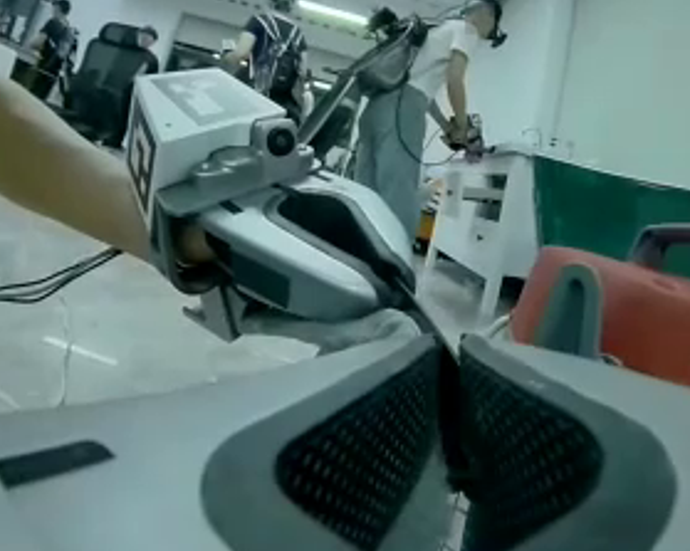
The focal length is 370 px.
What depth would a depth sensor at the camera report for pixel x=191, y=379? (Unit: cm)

Approx. 78.9cm.

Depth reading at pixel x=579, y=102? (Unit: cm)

Approx. 177.5cm.

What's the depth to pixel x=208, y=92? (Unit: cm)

Approx. 22.3cm.

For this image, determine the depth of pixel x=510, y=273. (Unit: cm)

Approx. 154.4cm.

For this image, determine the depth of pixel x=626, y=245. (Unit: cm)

Approx. 55.4cm.

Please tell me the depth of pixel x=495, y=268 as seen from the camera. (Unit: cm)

Approx. 153.2cm.

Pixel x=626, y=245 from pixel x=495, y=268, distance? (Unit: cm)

Approx. 98.7cm.

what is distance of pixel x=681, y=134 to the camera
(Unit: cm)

Approx. 107.3cm.

